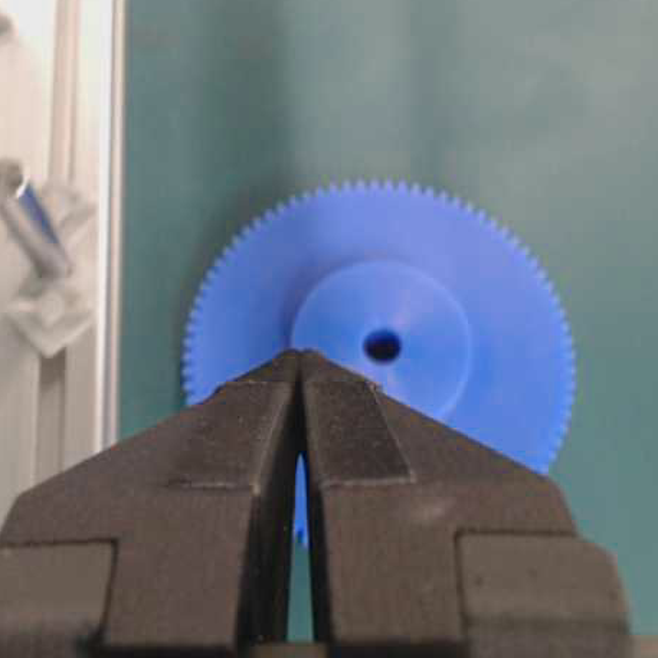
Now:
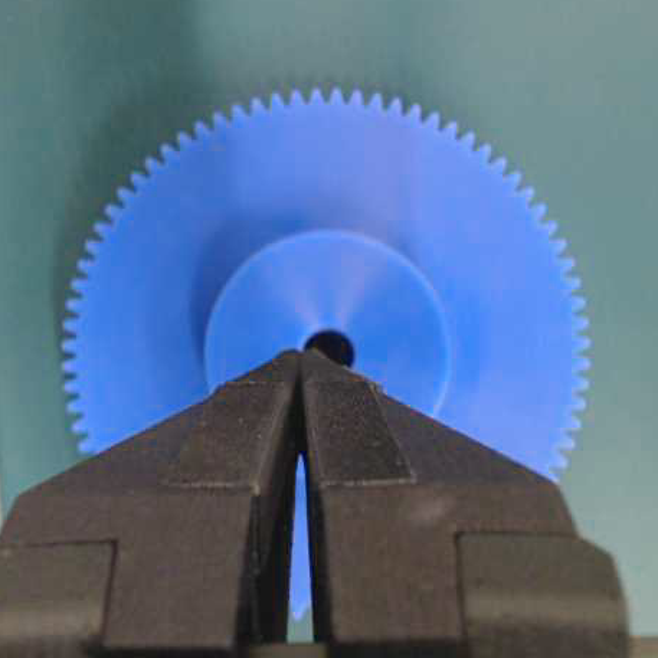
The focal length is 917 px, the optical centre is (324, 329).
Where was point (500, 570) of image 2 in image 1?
on the gripper
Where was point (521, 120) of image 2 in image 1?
[521, 213]
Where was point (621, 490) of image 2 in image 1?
[603, 480]
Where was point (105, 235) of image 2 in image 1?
[222, 267]
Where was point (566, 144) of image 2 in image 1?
[553, 231]
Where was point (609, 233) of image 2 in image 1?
[586, 292]
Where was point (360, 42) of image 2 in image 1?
[407, 157]
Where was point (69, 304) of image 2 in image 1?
[193, 308]
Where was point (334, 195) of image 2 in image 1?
[388, 245]
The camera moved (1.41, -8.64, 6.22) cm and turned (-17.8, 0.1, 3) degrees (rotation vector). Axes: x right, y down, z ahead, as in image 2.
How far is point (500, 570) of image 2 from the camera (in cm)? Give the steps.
In image 1: it moves with the camera, so can't triangulate
Depth by eye ≈ 8.5 cm
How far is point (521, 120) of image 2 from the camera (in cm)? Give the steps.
In image 1: (521, 213)
Lens distortion: small
Corrected for the turn = (521, 213) rotated by (17.8, -0.1, -3) degrees = (523, -110)
Disparity in y = -110 - 120 = -230 px
Pixels from centre = -110 - 329 = -439 px
Depth = (focal length * move down - pixels from centre * move ahead) / disparity = (917 * (-8.64) - (-439) * 6.22) / (-230) = (-7922.88 - (-2730.58)) / (-230) = -5192.3 / (-230) = 22.6 cm
